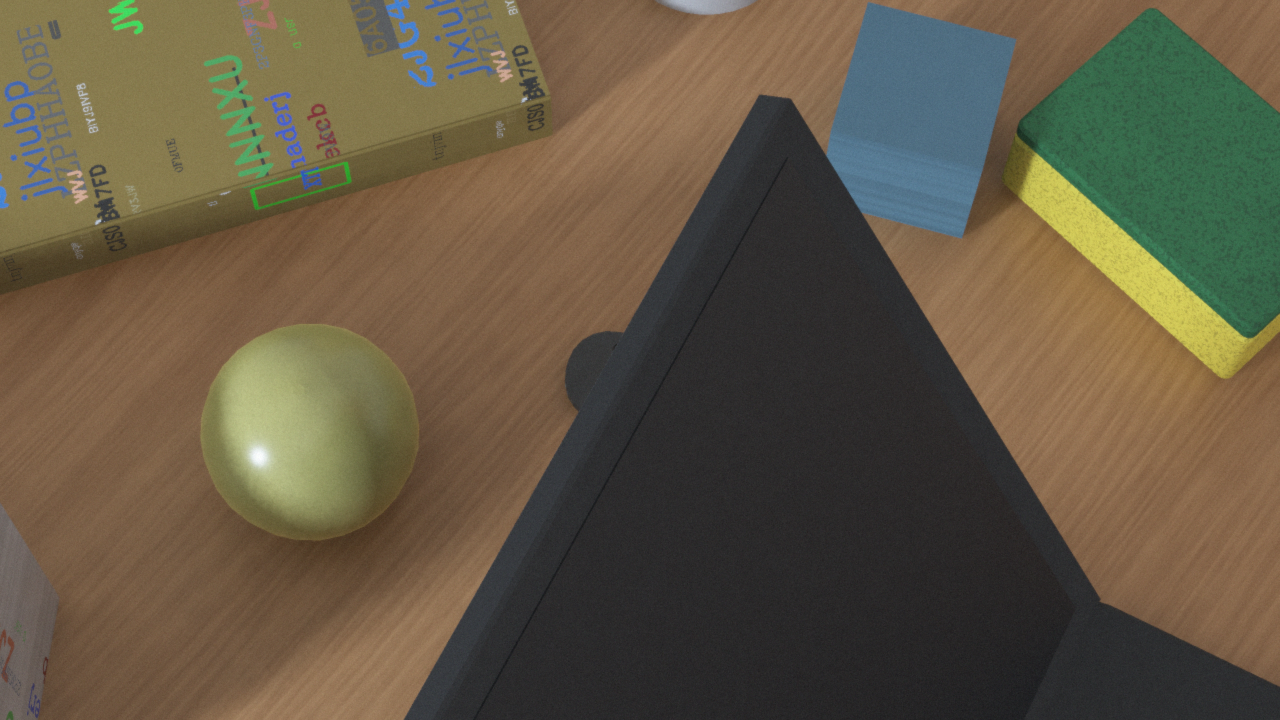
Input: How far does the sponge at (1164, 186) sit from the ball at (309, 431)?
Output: around 24.1 centimetres
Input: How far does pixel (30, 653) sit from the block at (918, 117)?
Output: around 27.4 centimetres
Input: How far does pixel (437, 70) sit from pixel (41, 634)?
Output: around 19.0 centimetres
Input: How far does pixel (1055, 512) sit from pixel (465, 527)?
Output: around 16.0 centimetres
